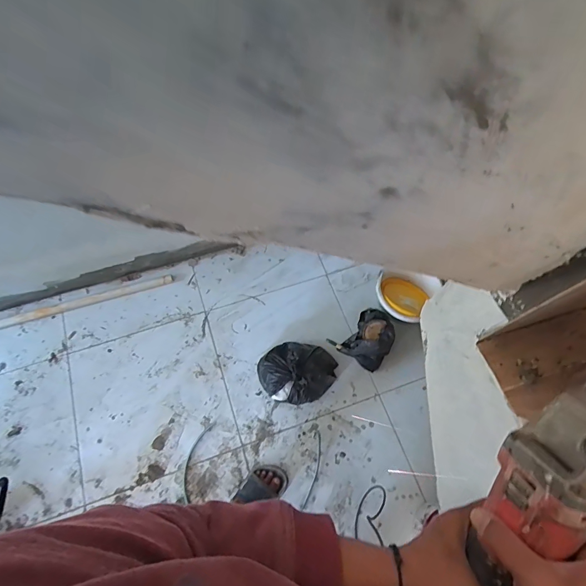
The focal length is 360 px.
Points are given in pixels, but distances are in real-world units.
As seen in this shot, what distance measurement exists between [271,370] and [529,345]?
0.856 metres

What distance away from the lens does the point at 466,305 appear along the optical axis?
475 millimetres

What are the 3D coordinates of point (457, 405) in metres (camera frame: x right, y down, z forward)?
(0.250, 0.170, 0.550)

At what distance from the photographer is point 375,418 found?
1.247 meters

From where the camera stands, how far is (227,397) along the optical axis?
1.262 meters

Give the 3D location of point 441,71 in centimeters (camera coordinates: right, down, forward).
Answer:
(3.6, -5.3, 8.7)

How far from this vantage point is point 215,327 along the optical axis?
1.375m

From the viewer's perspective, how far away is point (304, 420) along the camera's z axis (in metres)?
1.236

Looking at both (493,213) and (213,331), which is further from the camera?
(213,331)

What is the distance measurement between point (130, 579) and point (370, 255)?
19.4 cm

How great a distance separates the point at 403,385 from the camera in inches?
50.71

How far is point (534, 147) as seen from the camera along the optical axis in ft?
0.424

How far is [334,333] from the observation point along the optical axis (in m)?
1.362

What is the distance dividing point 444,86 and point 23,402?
154.6 centimetres

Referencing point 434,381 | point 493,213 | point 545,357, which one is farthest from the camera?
point 434,381

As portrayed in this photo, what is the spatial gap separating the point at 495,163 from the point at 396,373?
1.254 metres

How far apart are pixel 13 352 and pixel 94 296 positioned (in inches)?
12.66

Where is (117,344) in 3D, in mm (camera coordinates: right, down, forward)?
(-641, 189, 1322)

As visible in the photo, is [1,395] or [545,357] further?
[1,395]

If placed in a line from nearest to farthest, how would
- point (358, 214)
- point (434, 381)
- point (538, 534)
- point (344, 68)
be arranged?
1. point (344, 68)
2. point (358, 214)
3. point (538, 534)
4. point (434, 381)

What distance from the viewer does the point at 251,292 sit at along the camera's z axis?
1.430 meters

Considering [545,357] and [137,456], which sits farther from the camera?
[137,456]
